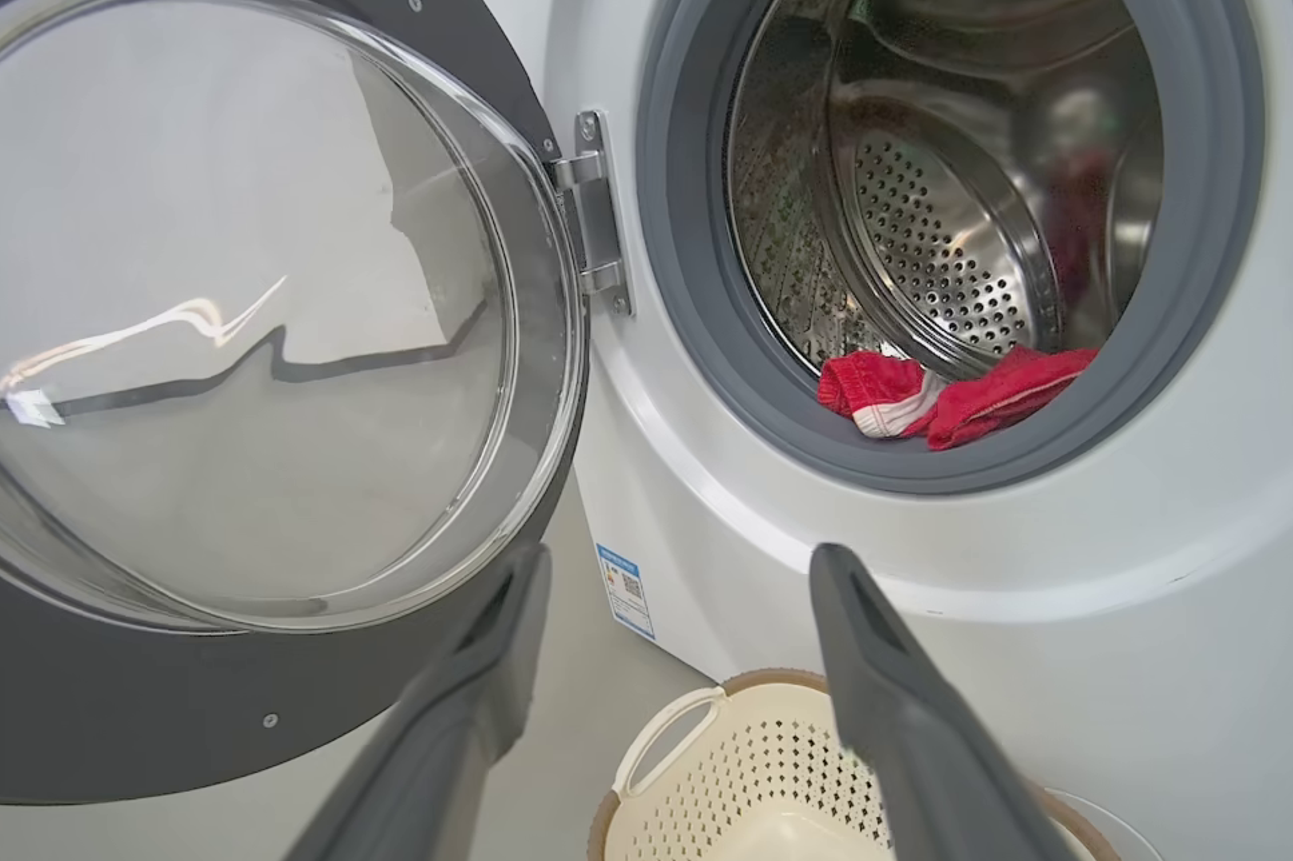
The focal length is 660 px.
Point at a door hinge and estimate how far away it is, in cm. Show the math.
Position in the image: (580, 174)
Edge pixels: (574, 131), (598, 297)
Apparent size = sqrt((598 - 574)**2 + (297 - 131)**2) = 168 px
Actual size ~ 11.4 cm
Distance from the camera = focal length * actual size / apparent size = 660 * 11.4 / 168 = 44.8 cm
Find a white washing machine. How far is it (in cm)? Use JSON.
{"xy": [609, 298], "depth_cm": 51.2}
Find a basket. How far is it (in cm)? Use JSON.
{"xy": [740, 838], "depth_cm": 51.1}
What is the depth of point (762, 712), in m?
0.499
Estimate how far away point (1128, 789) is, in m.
0.361
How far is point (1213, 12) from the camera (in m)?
0.215
